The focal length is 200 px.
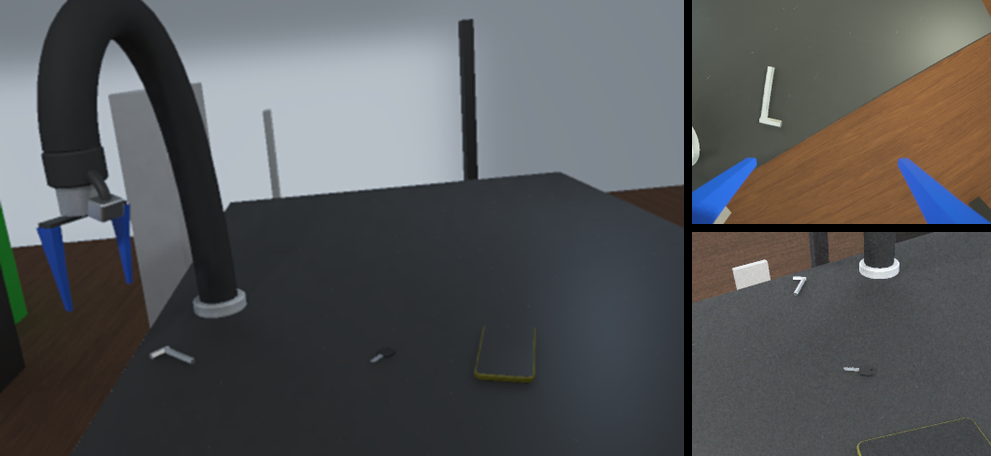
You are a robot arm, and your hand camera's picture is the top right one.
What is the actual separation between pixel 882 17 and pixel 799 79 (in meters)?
0.128

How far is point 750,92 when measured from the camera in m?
0.238

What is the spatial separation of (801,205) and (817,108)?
1.294m

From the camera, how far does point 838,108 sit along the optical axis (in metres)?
0.241

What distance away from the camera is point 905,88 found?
1.150 metres

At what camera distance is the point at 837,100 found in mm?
239

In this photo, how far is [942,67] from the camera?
1.121 metres

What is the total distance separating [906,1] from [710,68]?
0.906 ft

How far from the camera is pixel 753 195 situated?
1.300 metres

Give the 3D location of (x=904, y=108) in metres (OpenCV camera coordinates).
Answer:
(0.385, -0.022, 1.173)

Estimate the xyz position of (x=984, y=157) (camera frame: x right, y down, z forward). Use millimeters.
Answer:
(1118, 333, 1231)

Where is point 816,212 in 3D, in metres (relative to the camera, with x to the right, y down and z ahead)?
(-0.187, 0.745, 1.318)

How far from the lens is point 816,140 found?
1.214m

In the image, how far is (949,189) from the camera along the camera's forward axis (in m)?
1.279

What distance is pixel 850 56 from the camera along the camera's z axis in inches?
9.04
